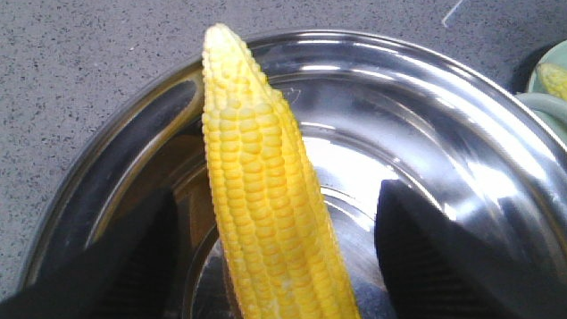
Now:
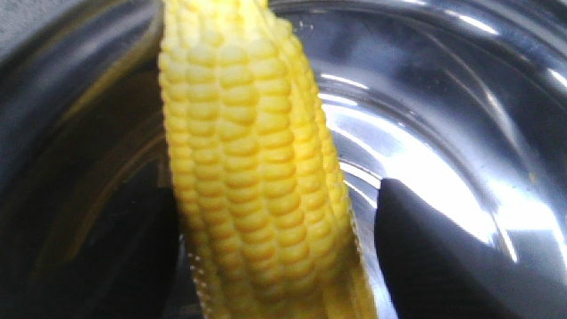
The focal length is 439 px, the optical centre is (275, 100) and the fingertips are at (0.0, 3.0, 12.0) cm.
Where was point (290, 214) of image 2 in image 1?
[284, 209]
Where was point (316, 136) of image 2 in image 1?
[299, 161]
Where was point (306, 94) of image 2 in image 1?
[291, 135]
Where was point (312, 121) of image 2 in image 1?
[296, 152]
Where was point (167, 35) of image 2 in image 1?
[207, 102]
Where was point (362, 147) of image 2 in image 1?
[335, 174]
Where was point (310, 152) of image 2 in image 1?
[295, 170]
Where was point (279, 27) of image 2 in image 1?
[274, 95]
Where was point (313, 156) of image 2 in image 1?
[297, 173]
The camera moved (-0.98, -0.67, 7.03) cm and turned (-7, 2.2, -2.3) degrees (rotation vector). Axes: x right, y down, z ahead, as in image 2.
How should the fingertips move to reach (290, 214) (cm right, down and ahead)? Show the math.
Same point in image 1: (284, 209)
Lens distortion: small
Without the rotation = (284, 209) rotated by (7, -2.2, 2.3) degrees = (264, 153)
Parallax in y = 153 - 214 = -61 px
Pixels from centre = 153 - 100 = 53 px
Depth = (focal length * move down - pixels from centre * move ahead) / parallax = (439 * (-0.67) - 53 * 7.03) / (-61) = (-294.13 - 372.59) / (-61) = -666.72 / (-61) = 10.9 cm
Right of the camera = (x - centre x) * depth / focal length = (290 - 275) * 10.9 / 439 = 0.4 cm
Down from the camera = (y - centre y) * depth / focal length = (214 - 100) * 10.9 / 439 = 2.8 cm
Offset = (right, down, depth) - fingertips = (0.4, 2.8, 10.9) - (0.0, 3.0, 12.0) = (0.4, -0.2, -1.1) cm
Would the fingertips close on that exact spot? yes
